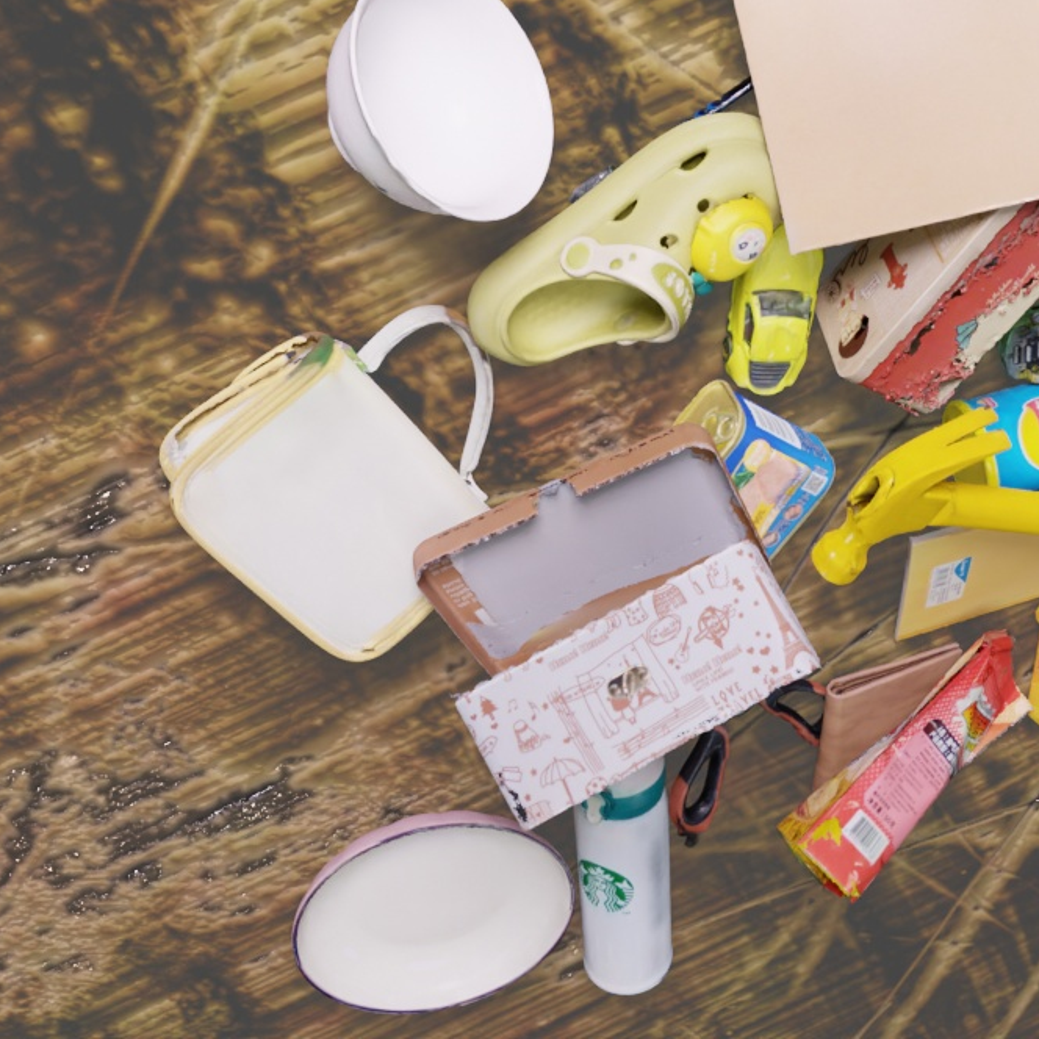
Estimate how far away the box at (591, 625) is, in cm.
78.7
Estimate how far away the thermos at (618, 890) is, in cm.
100.2
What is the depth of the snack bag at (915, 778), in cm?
100.4
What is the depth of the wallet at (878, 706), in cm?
102.4
